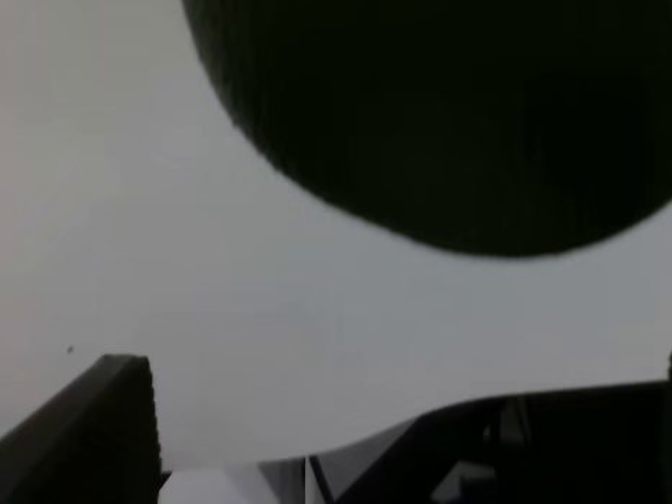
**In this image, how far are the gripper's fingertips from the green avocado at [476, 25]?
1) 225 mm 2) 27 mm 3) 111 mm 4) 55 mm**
4) 55 mm

